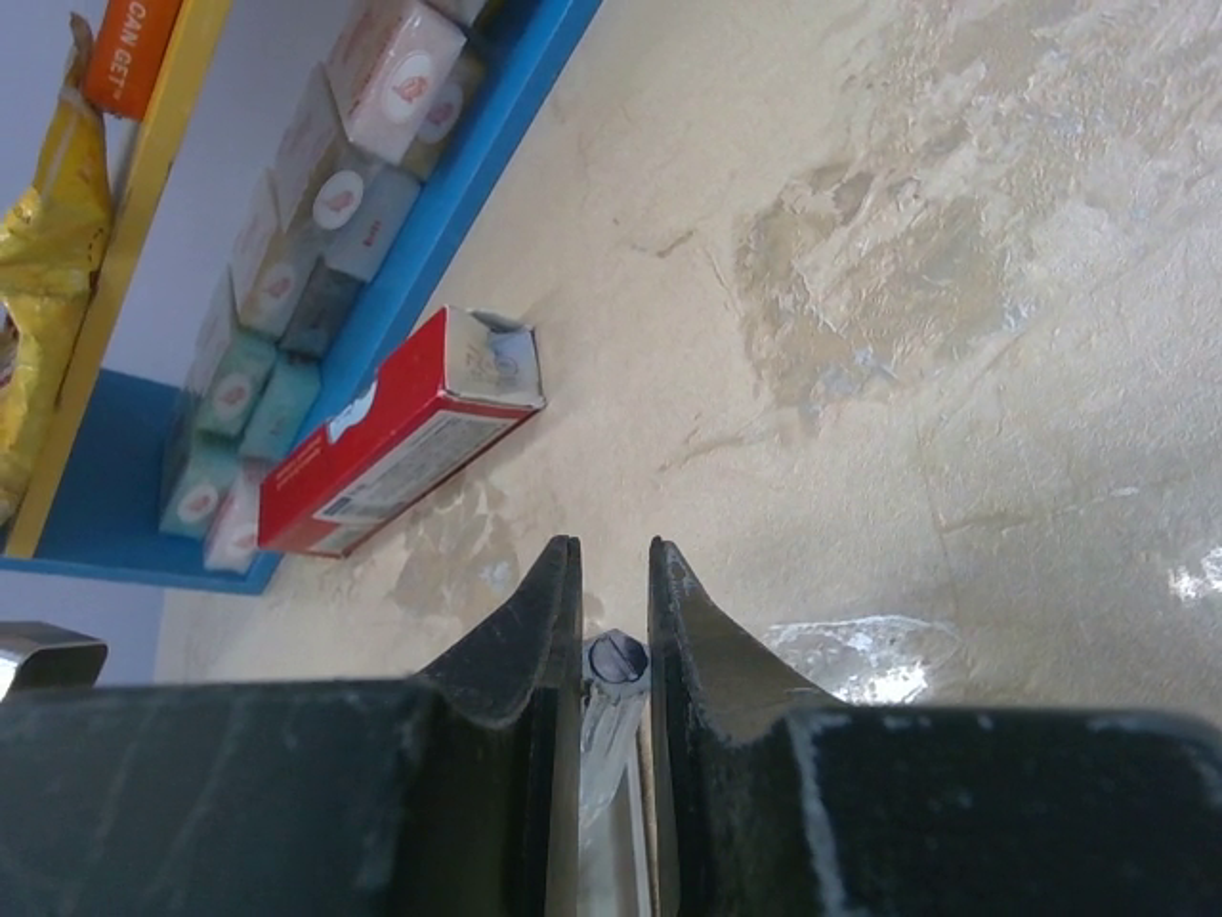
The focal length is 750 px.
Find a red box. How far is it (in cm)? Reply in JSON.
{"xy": [461, 383], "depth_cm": 27.7}
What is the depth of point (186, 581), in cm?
48.0
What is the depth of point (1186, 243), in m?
0.14
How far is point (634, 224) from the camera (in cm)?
28.2
